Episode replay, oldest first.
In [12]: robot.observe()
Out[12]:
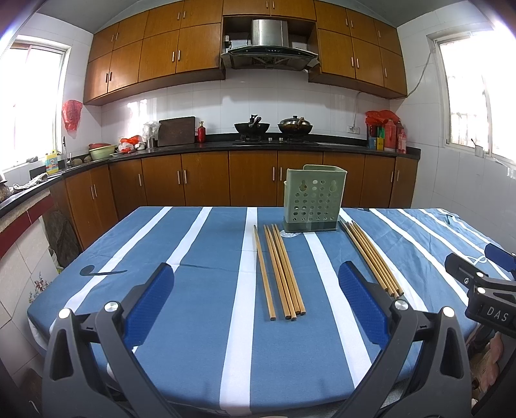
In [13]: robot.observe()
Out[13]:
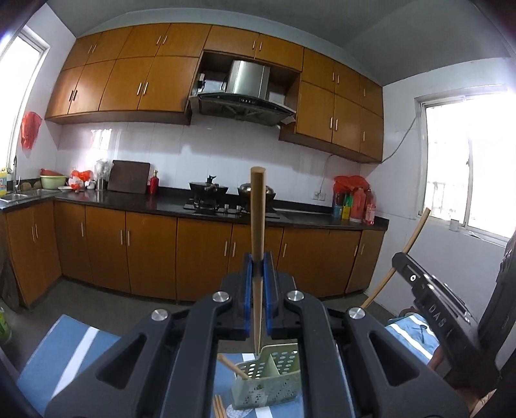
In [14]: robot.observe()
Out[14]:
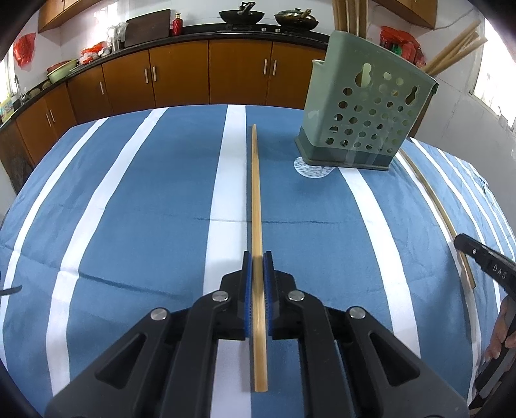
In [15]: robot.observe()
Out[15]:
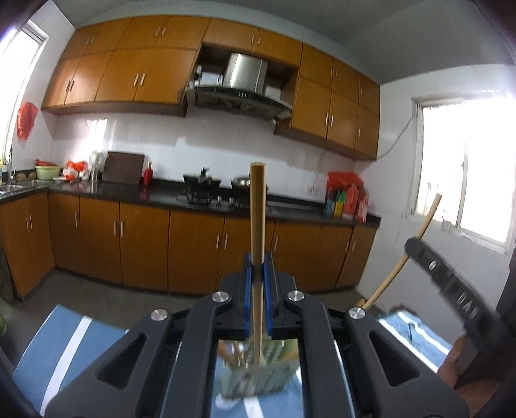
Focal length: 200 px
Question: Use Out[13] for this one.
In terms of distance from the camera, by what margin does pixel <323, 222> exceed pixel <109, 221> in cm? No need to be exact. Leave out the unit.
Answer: 50

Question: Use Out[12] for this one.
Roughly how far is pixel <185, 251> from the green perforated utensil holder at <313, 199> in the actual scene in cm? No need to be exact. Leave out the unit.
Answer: 28

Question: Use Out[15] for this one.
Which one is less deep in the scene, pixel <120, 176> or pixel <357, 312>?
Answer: pixel <357, 312>

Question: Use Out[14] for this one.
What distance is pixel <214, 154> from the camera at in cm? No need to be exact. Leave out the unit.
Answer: 19

